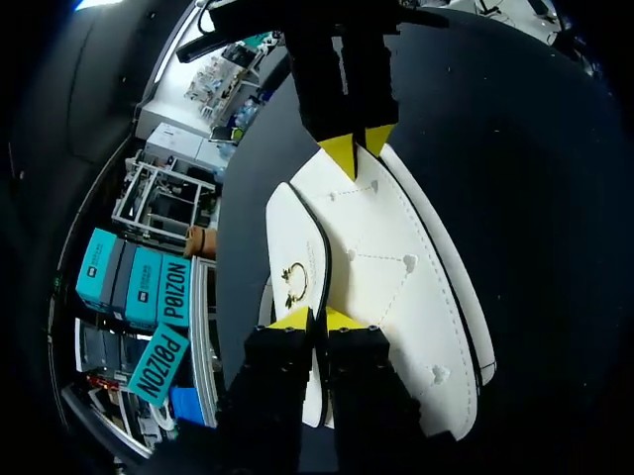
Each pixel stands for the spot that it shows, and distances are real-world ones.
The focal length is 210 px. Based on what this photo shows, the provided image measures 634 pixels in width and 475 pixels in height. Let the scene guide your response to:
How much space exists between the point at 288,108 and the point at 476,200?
40.7 centimetres

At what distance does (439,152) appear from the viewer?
0.132 meters

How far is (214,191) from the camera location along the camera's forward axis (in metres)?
3.533

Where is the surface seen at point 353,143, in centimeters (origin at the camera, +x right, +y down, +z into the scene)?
(2.2, -5.6, 11.8)

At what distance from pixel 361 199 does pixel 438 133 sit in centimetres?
9.4

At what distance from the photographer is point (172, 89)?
3183mm

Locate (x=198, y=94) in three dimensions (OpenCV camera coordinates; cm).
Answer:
(-280.7, -336.1, 355.9)

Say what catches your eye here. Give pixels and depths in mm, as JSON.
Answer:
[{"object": "white bag", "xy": [396, 268], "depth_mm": 93}, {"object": "small gold clasp", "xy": [295, 281], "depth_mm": 147}]

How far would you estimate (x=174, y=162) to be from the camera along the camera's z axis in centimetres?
324.8

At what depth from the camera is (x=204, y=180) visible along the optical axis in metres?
3.518

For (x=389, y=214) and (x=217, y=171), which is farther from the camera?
(x=217, y=171)

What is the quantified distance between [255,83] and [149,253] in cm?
450.8

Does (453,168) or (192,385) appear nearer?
(453,168)

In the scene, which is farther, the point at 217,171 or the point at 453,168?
the point at 217,171

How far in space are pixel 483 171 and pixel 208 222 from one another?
410.4 centimetres

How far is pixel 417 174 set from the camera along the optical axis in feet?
0.475

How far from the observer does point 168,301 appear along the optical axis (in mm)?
724

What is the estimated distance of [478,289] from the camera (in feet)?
0.311
